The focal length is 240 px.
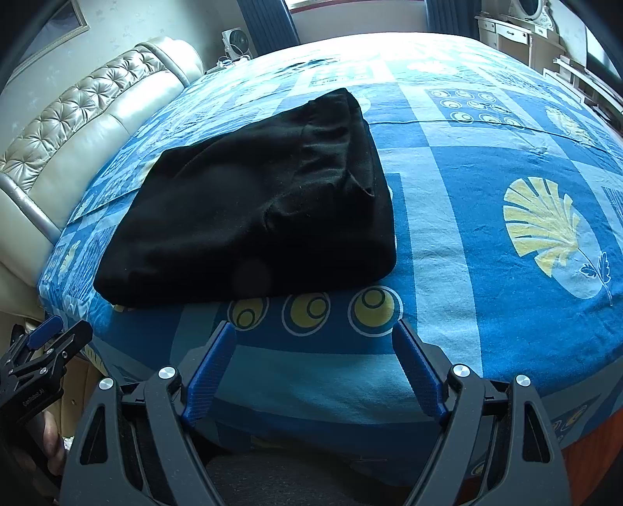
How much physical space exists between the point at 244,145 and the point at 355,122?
0.317ft

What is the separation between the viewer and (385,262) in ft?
0.426

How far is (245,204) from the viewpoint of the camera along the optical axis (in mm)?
156

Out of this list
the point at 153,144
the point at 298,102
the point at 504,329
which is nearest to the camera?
the point at 504,329

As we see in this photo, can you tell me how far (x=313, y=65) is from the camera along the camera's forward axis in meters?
0.499

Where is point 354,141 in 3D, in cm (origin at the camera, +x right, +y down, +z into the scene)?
(2.8, -8.4, 14.8)

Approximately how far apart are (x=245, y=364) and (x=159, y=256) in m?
0.108

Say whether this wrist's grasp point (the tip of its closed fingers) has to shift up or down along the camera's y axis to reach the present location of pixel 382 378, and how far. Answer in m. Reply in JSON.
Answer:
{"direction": "down", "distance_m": 0.027}

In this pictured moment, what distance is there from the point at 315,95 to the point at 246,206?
1.048 feet

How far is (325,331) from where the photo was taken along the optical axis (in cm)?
13.8

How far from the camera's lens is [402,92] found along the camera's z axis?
284mm

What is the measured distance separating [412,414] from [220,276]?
0.144 m

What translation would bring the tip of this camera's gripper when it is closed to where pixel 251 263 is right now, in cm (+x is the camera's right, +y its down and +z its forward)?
(-4.0, -3.6, 1.2)

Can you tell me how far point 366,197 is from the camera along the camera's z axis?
0.119 m

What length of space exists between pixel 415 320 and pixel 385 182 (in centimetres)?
9.1

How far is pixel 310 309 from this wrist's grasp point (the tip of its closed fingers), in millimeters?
20

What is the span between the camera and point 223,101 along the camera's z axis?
1.690 feet

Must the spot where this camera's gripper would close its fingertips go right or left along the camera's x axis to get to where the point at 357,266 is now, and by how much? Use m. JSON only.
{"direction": "right", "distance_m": 0.023}

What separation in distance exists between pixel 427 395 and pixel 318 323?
82 millimetres

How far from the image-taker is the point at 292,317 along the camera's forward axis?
0.148 m

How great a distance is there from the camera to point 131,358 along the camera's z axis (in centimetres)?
16.4

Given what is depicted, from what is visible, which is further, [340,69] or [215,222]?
[340,69]

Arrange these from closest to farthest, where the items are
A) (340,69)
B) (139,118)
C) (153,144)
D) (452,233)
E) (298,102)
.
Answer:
(452,233) < (298,102) < (340,69) < (153,144) < (139,118)

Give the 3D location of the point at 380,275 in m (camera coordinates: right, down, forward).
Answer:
(0.039, 0.008, 0.138)

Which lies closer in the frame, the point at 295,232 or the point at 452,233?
the point at 295,232

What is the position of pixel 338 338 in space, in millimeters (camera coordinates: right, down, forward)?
(14, 44, 134)
